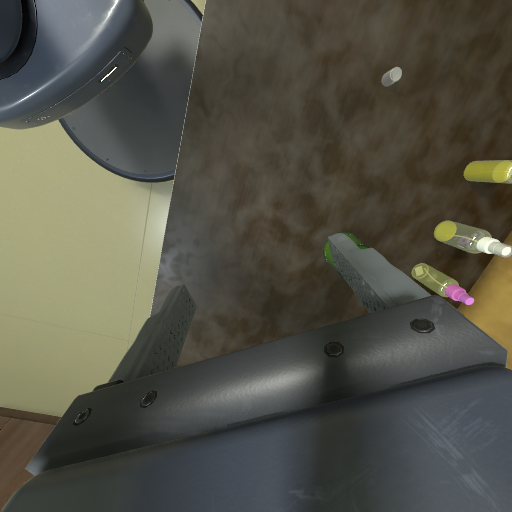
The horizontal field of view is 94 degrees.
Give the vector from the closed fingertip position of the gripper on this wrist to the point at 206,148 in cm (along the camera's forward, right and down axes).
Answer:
(21.5, -7.9, -18.0)

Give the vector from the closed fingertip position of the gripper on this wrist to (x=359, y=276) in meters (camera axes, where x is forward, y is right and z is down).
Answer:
(-0.053, 0.044, -0.003)

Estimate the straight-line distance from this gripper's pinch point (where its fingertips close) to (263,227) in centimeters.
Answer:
26.9

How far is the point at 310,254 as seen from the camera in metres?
0.44

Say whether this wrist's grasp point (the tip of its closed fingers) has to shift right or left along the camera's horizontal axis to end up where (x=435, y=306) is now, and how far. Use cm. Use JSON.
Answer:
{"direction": "right", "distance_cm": 4.3}

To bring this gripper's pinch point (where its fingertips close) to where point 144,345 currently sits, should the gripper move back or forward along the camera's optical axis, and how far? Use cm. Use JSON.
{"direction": "back", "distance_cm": 4.7}

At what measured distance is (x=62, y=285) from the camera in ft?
4.16

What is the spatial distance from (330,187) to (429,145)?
0.17 metres

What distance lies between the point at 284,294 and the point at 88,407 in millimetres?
413

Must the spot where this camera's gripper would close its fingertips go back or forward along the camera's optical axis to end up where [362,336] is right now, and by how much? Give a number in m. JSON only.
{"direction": "back", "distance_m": 0.098}

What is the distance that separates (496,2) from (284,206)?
1.261ft

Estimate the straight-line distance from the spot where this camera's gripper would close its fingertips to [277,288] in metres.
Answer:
0.31

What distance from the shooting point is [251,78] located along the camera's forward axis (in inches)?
13.38

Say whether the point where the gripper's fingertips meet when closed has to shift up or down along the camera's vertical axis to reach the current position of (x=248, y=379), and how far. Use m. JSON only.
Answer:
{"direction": "down", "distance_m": 0.019}

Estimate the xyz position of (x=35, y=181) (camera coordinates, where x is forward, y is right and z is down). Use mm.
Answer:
(1080, -1005, -340)

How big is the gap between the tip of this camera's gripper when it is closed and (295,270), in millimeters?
302

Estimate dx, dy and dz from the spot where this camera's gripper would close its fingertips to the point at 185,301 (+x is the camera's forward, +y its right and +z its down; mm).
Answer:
(-4, -46, 17)

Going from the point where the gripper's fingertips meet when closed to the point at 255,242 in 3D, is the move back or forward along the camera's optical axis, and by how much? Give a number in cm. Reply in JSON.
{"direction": "forward", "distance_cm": 27.1}

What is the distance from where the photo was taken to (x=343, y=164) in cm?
38.4

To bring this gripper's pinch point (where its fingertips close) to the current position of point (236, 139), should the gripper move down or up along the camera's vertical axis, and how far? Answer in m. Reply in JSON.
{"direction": "up", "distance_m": 0.192}
